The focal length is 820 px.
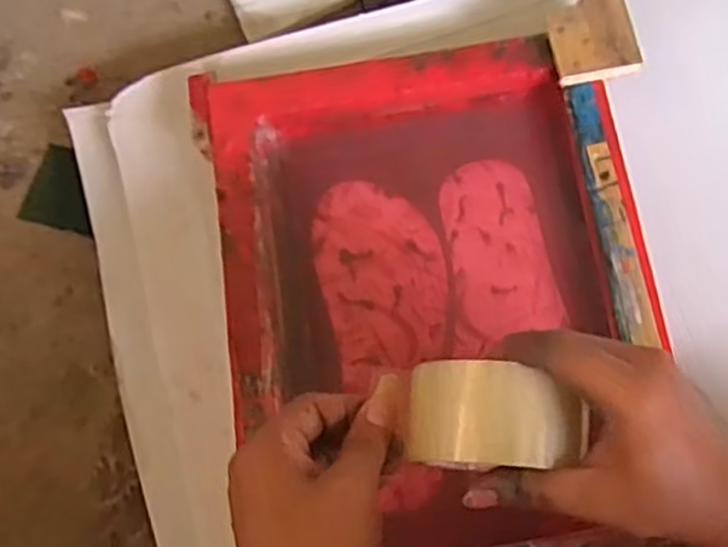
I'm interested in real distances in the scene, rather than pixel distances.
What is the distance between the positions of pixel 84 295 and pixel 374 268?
0.864 ft

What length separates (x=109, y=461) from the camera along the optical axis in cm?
69.0

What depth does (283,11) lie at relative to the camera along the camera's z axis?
0.789 m

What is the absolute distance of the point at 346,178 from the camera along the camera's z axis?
66.2cm

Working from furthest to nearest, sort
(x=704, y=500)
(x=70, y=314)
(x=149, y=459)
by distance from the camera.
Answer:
(x=70, y=314)
(x=149, y=459)
(x=704, y=500)

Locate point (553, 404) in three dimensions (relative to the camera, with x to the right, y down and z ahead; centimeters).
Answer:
(9.4, 6.4, 38.8)

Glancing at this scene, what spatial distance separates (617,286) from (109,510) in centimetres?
43.4

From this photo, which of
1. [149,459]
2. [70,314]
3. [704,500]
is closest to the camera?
[704,500]

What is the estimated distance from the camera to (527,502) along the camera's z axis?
14.73 inches

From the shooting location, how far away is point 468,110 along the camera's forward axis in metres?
0.656

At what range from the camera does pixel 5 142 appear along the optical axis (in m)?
0.789

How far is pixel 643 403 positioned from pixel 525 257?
27.1cm

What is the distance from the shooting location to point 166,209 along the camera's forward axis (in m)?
0.682

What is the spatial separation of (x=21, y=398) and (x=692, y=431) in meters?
0.550

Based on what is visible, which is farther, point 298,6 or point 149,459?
point 298,6

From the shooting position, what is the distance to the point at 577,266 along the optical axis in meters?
0.612

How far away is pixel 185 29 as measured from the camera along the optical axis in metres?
0.814

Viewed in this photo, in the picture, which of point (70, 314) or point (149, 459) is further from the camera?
point (70, 314)

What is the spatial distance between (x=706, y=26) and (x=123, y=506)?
63.0 cm

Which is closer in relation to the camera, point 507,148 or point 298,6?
point 507,148

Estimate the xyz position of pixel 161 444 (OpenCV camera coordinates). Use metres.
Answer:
(-0.148, 0.129, 0.638)

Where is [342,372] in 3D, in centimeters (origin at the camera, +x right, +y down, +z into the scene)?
(-1.2, 7.4, 61.8)

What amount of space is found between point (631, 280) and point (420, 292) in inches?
6.30
